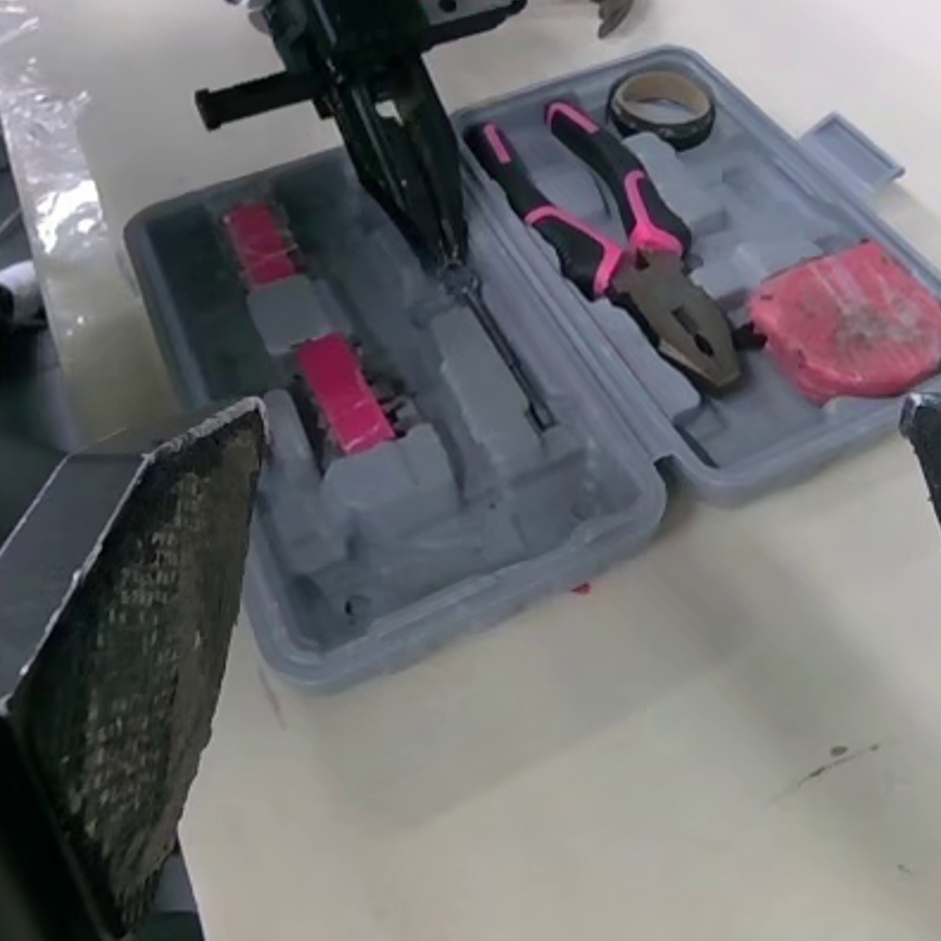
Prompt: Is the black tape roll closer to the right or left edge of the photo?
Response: right

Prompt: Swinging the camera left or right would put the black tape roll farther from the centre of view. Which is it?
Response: left

